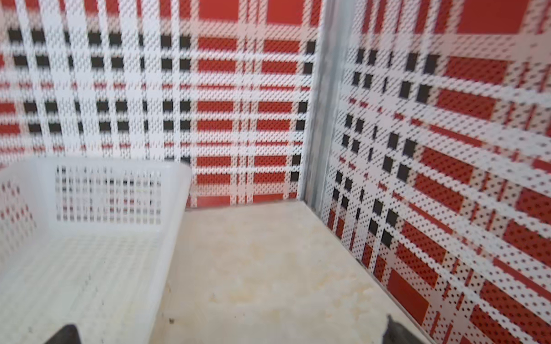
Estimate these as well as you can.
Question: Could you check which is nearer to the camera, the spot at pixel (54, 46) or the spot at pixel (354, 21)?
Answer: The spot at pixel (54, 46), it seems.

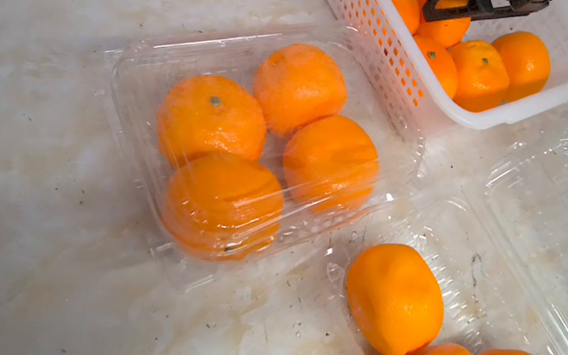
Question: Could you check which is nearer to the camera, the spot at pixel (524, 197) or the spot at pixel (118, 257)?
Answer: The spot at pixel (118, 257), it seems.

